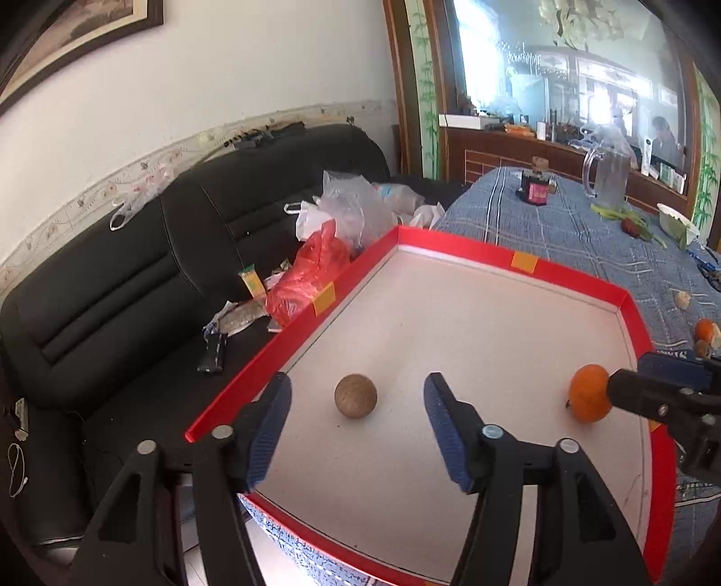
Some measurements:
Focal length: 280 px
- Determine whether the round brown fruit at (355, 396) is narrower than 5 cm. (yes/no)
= yes
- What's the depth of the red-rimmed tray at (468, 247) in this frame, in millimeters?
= 251
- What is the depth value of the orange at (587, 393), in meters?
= 0.108
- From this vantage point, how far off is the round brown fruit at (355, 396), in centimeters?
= 13.2
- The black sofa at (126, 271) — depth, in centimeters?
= 61.5
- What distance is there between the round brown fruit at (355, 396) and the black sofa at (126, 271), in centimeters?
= 85.5
